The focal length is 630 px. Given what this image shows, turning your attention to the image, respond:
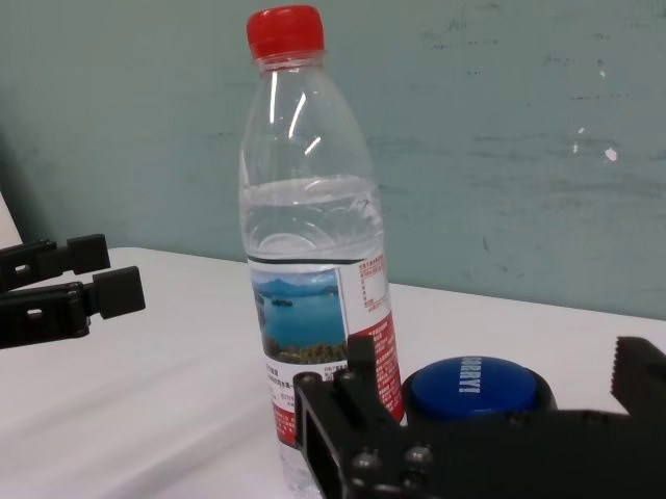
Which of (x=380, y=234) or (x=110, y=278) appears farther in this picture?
(x=380, y=234)

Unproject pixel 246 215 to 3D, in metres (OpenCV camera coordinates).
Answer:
(-0.041, -0.018, 0.270)

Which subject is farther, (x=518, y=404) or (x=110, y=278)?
(x=518, y=404)

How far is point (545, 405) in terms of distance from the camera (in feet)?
1.036

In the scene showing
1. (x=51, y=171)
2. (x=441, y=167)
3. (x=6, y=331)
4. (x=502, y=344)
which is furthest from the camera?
(x=51, y=171)

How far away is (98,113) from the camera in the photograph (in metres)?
0.910

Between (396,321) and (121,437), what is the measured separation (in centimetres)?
23.5

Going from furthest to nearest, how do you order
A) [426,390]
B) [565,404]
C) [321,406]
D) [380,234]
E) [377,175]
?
[377,175], [565,404], [426,390], [380,234], [321,406]

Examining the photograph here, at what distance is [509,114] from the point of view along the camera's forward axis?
0.507 meters

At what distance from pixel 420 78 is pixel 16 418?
413 mm

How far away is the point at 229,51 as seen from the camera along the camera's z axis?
0.696m

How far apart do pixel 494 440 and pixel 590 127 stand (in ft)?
1.341

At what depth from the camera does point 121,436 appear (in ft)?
1.313

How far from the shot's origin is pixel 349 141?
0.890 ft

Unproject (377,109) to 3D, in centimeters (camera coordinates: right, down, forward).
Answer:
(3.2, -13.9, 58.9)

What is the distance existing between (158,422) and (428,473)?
343 mm

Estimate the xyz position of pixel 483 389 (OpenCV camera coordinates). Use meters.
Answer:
(0.072, 0.067, 0.321)

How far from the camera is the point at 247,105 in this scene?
703mm

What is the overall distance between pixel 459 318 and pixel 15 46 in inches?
34.72

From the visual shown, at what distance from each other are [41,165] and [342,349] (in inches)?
38.37

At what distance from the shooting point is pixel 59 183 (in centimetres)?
105.1

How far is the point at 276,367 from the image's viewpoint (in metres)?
0.280

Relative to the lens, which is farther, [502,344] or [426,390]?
[502,344]
